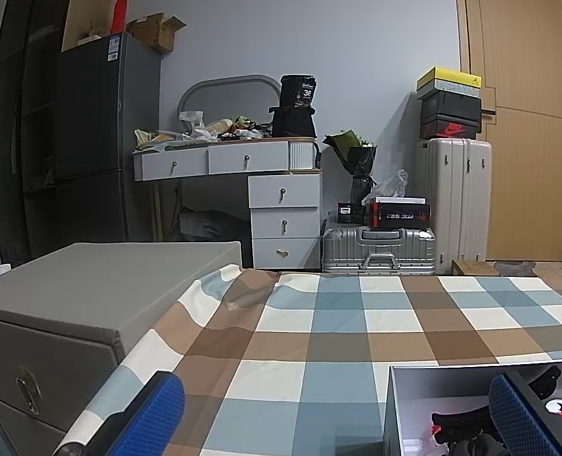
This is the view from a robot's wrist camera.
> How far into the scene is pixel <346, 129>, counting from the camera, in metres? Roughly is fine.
2.06 m
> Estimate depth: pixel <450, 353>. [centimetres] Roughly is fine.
32 cm
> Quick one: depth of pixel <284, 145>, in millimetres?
1660 mm
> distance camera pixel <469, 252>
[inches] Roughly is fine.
62 in
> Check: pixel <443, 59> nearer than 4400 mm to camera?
yes
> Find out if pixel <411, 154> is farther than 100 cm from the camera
yes
